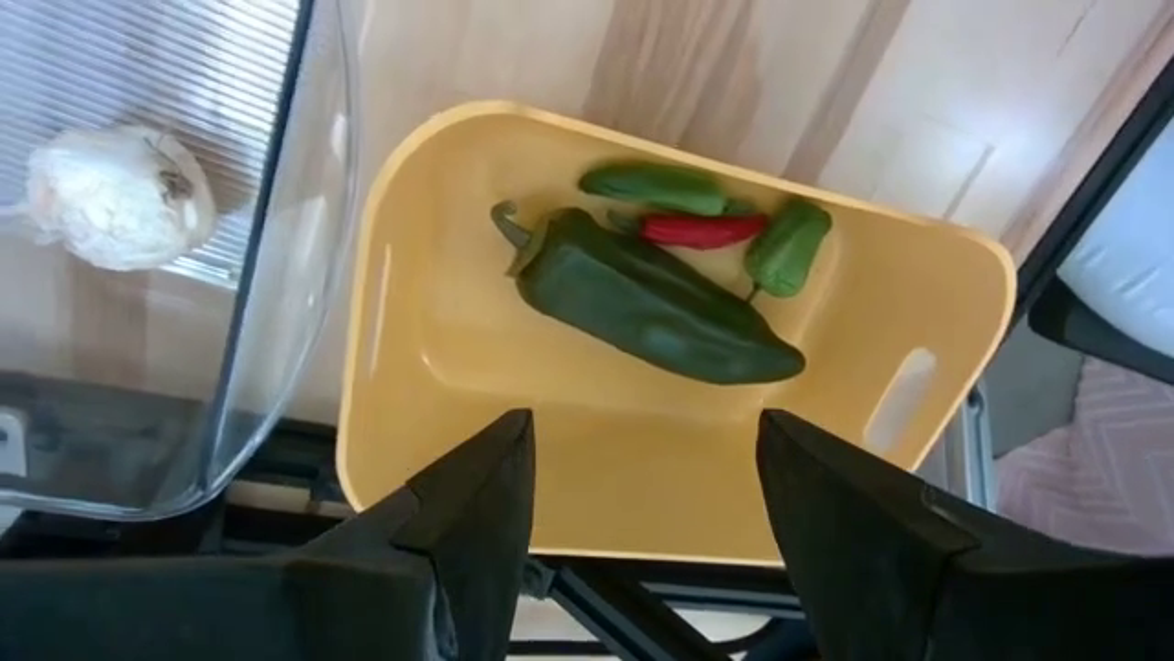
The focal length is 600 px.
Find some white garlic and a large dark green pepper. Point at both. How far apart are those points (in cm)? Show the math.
White garlic: at (112, 195), depth ≈ 16.4 cm
Large dark green pepper: at (653, 316), depth ≈ 22.3 cm
Offset in the image plane ≈ 16.0 cm
Depth offset = 22.3 − 16.4 = 5.9 cm
Distance = √(offset in the image plane² + depth offset²) = √(16.0² + 5.9²) = 17.1 cm
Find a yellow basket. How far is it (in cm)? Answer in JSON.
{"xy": [549, 458], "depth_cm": 24.7}
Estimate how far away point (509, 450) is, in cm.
8.7
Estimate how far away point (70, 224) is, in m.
0.17
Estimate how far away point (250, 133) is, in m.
0.20
